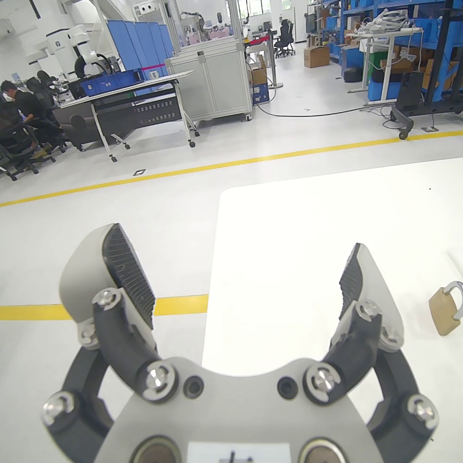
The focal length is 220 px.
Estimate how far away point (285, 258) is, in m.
0.35
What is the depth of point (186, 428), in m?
0.05
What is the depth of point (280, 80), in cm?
401.0
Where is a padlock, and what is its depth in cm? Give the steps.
Pixel: (449, 308)
Endpoints: (441, 287), (459, 324)
Size in the image = sqrt((459 - 441)^2 + (324 - 287)^2) = 41 px
Physical size ≈ 4.2 cm
Distance from the camera = focal length * physical size / size in the image = 220 * 4.2 / 41 = 22.5 cm
